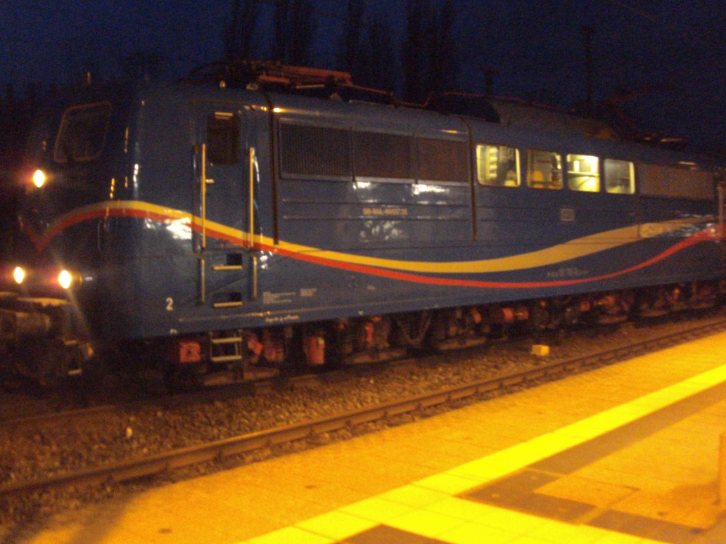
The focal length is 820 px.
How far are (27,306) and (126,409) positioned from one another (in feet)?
4.80

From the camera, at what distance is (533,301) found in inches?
530

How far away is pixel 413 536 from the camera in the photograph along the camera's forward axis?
5.07m

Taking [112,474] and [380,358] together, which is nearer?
[112,474]

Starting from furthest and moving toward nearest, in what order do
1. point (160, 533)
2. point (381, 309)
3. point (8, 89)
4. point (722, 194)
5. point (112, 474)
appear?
point (8, 89)
point (722, 194)
point (381, 309)
point (112, 474)
point (160, 533)

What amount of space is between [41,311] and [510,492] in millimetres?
4990

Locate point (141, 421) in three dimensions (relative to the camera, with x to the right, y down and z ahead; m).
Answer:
(-2.24, 1.51, 8.25)

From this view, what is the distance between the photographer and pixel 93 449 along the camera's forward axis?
7316 millimetres

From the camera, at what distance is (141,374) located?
29.5 ft

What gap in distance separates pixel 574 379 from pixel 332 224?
4.05 meters

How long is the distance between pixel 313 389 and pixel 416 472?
338 cm

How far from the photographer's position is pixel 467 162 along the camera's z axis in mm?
11092

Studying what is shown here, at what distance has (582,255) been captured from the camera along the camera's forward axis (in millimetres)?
13533

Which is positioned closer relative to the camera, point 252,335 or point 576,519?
point 576,519

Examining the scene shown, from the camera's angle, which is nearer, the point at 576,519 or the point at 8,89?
the point at 576,519

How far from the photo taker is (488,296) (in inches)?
455

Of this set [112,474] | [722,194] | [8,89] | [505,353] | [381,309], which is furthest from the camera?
[8,89]

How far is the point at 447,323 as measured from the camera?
39.5ft

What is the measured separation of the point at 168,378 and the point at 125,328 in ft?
5.03

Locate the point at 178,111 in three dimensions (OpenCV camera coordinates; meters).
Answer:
(-1.86, -1.62, 8.18)

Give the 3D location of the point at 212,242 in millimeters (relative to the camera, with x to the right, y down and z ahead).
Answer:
(-1538, -299, 8350)

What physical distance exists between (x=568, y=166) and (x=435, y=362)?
12.9ft

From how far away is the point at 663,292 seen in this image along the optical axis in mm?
17364
